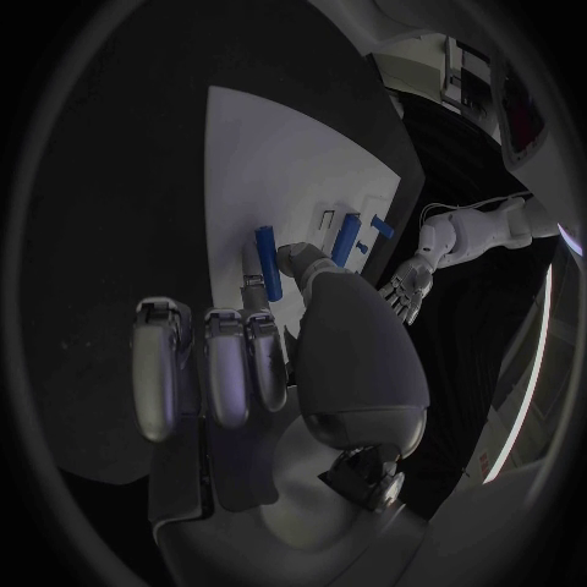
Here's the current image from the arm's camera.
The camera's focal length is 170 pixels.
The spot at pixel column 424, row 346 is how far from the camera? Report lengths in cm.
75.2 cm

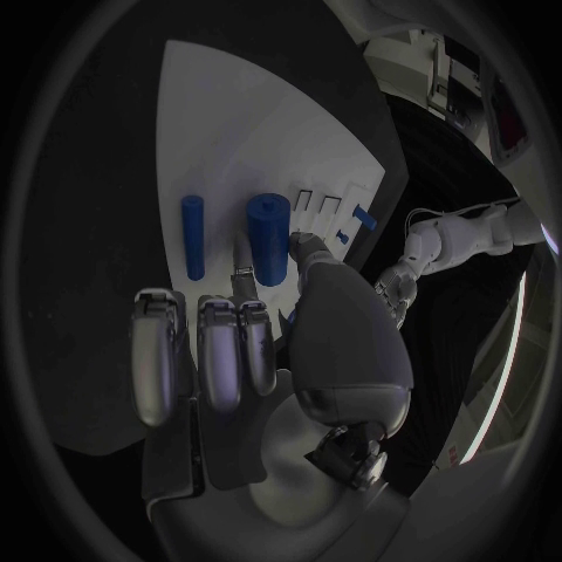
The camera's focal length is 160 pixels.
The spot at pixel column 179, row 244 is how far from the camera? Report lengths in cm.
10.0 cm

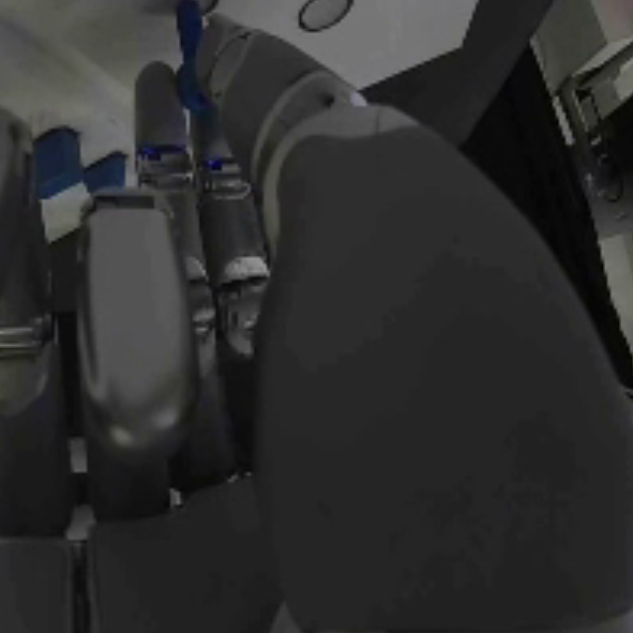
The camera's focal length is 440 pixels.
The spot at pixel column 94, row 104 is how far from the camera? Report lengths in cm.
14.0 cm

